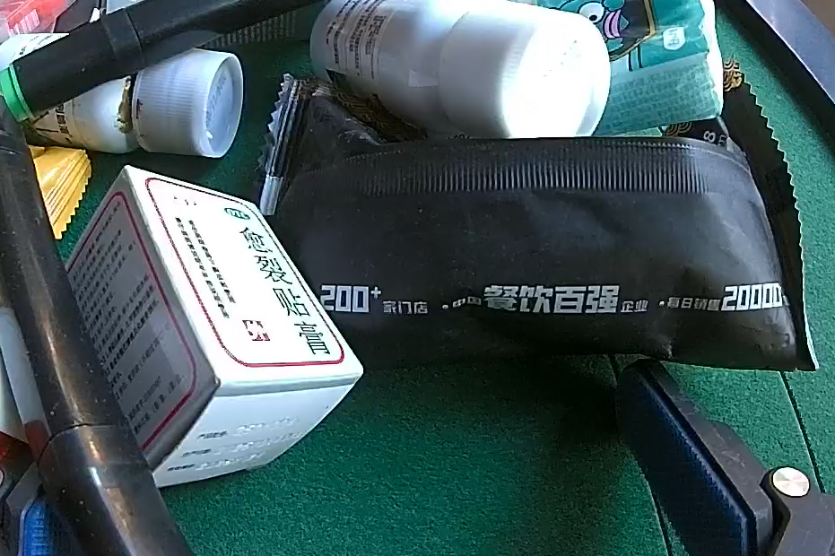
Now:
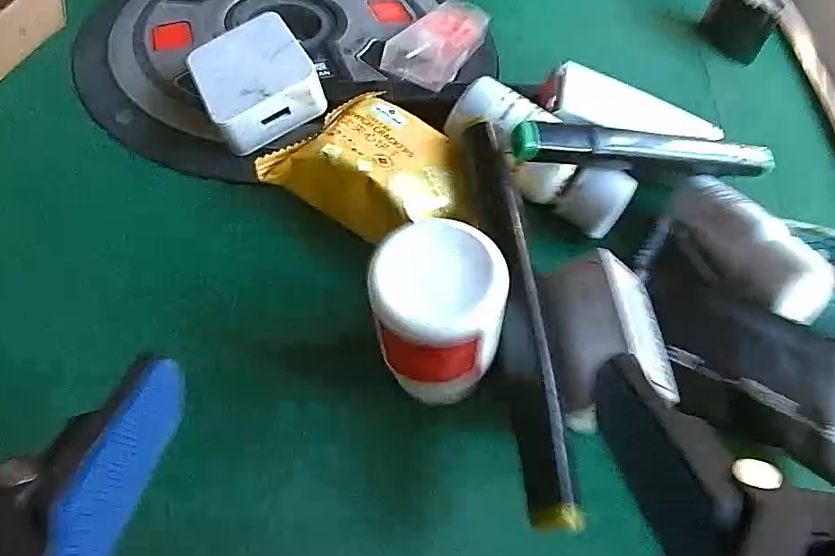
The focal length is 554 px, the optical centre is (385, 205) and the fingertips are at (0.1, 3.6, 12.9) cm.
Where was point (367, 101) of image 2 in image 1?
out of view
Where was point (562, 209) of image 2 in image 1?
[146, 143]
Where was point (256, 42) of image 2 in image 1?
out of view
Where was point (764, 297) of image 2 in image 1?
[476, 120]
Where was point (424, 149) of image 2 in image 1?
out of view
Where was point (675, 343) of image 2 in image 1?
[326, 278]
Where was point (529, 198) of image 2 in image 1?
[106, 151]
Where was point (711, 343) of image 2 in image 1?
[396, 252]
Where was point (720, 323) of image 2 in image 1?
[410, 207]
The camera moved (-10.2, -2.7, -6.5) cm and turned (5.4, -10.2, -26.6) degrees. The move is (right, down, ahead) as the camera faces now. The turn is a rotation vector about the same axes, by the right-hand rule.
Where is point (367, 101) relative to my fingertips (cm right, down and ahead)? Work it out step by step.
Same point in image 1: out of view, so can't triangulate
Estimated depth: about 21.7 cm
Right of the camera = (x - centre x) * depth / focal length = (367 - 385) * 21.7 / 554 = -0.7 cm
Down from the camera = (y - centre y) * depth / focal length = (101 - 205) * 21.7 / 554 = -4.1 cm
Offset = (right, down, depth) - fingertips = (-0.7, -4.1, 21.7) - (0.1, 3.6, 12.9) = (-0.8, -7.7, 8.8) cm
Between the fingers? no
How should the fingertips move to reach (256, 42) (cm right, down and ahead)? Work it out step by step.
Same point in image 1: out of view, so can't triangulate
Estimated depth: about 22.3 cm
Right of the camera: about -5.5 cm
Down from the camera: about -6.9 cm
Offset = (right, down, depth) - fingertips = (-5.5, -6.9, 22.3) - (0.1, 3.6, 12.9) = (-5.6, -10.5, 9.4) cm
Between the fingers? no
